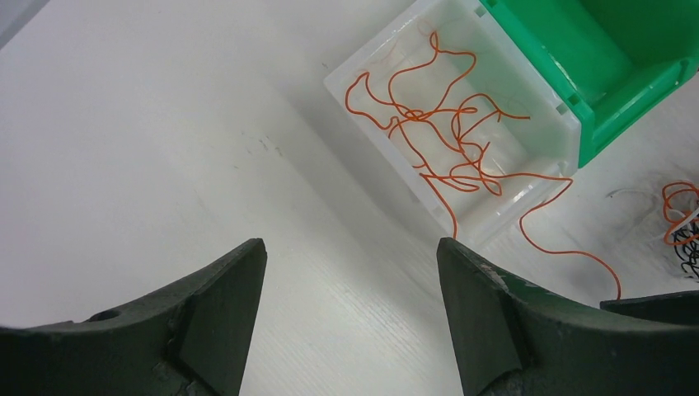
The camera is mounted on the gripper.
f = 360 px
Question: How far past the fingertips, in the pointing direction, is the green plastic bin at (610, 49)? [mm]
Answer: 221 millimeters or so.

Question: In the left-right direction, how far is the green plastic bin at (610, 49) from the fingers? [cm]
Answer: Close to 23.2 centimeters right.

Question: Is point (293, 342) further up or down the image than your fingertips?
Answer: Point (293, 342) is further down in the image.

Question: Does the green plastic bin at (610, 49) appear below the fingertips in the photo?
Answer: No.

